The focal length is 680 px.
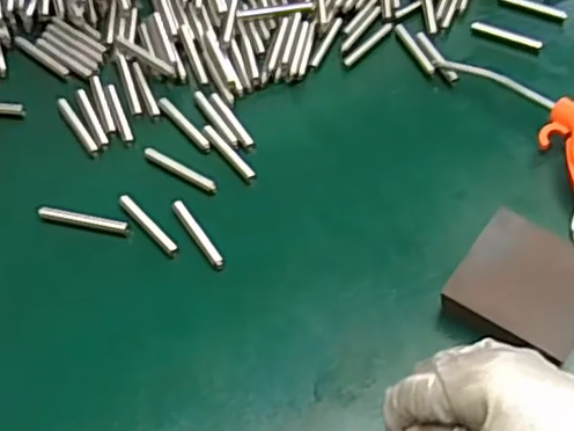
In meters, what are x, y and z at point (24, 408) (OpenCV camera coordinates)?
(-0.144, 0.110, 0.400)

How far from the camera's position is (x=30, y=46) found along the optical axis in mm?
589

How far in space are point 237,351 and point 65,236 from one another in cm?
14.4

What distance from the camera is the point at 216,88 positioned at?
54.2cm

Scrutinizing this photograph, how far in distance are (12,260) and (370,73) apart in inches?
11.30

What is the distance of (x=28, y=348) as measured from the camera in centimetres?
42.3

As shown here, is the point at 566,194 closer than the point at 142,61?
Yes

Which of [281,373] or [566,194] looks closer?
[281,373]

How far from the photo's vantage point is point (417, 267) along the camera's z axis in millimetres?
431

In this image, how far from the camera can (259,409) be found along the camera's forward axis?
0.38 meters

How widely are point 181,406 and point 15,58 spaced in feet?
1.06

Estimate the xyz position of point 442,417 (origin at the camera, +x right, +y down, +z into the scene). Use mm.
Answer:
(71, 92, 296)

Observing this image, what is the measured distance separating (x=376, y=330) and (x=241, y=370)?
0.271 feet

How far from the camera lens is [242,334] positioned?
410 millimetres

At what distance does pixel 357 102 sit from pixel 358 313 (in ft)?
0.62

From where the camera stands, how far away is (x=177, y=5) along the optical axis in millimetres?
602

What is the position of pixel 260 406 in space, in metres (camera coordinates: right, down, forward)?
(-0.015, 0.108, 0.380)

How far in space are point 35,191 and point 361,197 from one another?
21.5cm

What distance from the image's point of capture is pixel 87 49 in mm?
580

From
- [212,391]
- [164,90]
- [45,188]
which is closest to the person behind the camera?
[212,391]

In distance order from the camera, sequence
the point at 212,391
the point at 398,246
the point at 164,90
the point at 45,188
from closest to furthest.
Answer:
the point at 212,391 → the point at 398,246 → the point at 45,188 → the point at 164,90

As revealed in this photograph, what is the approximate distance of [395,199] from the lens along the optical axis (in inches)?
18.53

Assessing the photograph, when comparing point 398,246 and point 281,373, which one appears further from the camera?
point 398,246
